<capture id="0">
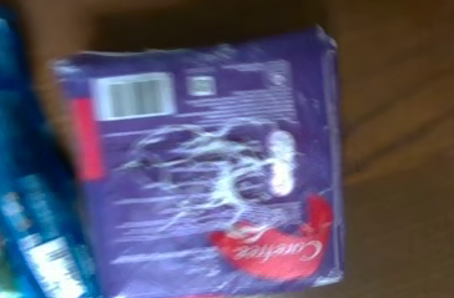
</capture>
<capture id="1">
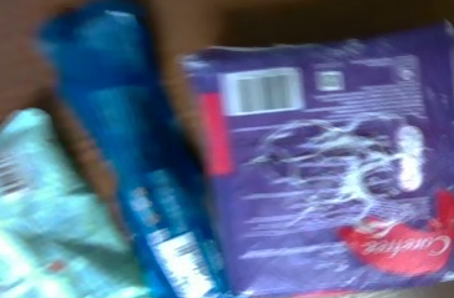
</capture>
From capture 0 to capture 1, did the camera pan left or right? Left
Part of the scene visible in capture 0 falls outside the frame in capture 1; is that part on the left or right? Right
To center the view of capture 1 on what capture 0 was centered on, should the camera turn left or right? Right
